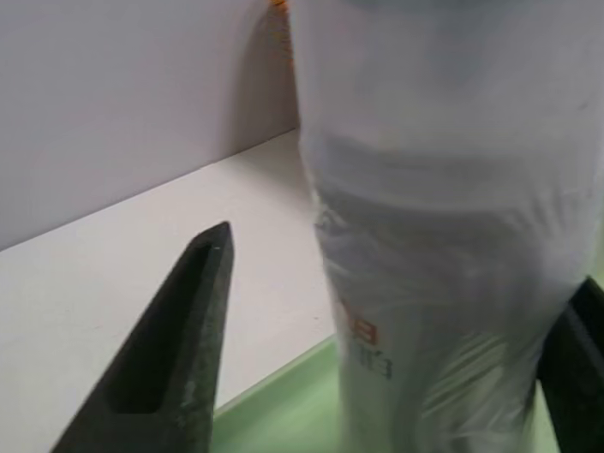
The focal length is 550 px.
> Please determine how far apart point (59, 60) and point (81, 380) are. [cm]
around 14.7 centimeters
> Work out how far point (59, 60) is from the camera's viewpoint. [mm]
around 257 millimeters
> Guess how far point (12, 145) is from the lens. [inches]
around 10.1 inches
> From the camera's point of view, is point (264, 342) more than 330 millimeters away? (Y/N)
N
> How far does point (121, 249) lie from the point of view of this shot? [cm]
around 26.5 centimeters
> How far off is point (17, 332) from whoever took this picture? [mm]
around 222 millimeters
